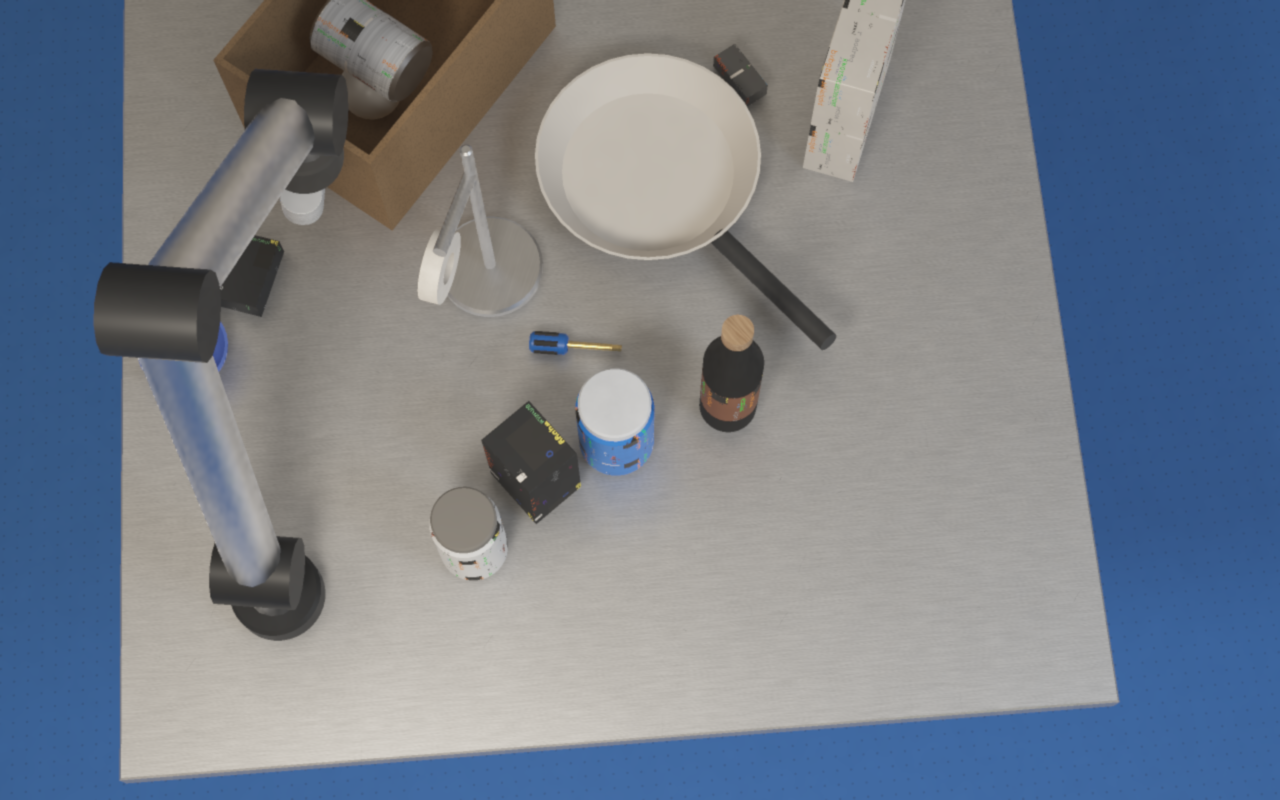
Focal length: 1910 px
<question>For the log: distance between the box near 851,85 and the bottle near 731,376 in metres? Digits only.</question>
<answer>0.31</answer>
<question>For this image, determine the depth of the bottle near 731,376. Use metres. Digits only.</question>
<answer>1.83</answer>
<question>Estimate the distance between the camera and the box near 851,85. Use metres. Digits only.</question>
<answer>1.87</answer>
<question>Measure the pan near 658,167 to the spot at pixel 826,345, straight line. Use metres. Digits only.</question>
<answer>0.29</answer>
<question>how far the spot at pixel 42,732 from the spot at pixel 393,241
Use metres. Digits only.</question>
<answer>1.11</answer>
<question>How distant is the spot at pixel 479,228 from the spot at pixel 537,311 in metres? Digits only.</question>
<answer>0.14</answer>
<question>Tell me how far it is between the spot at pixel 875,127 and the spot at pixel 414,139. Use metres. Digits only.</question>
<answer>0.51</answer>
<question>What's the depth to the pan near 658,167 in metres? Digits only.</question>
<answer>2.07</answer>
